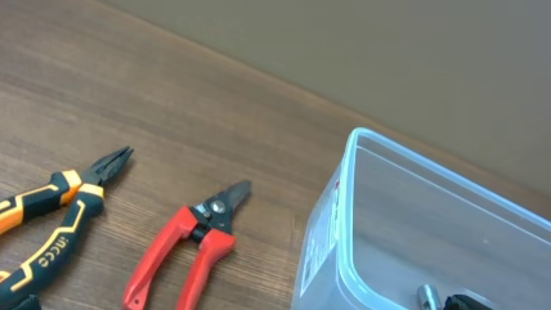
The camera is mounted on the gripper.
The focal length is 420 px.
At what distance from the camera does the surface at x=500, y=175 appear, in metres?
Close to 0.709 m.
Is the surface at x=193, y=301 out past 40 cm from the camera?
no
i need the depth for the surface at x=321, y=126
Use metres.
0.565 m or so.
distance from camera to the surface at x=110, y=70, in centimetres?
Its depth is about 45.0 cm.
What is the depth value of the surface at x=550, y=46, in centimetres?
59.2 cm.
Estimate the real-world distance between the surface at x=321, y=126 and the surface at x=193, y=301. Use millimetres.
I'd say 348 mm.
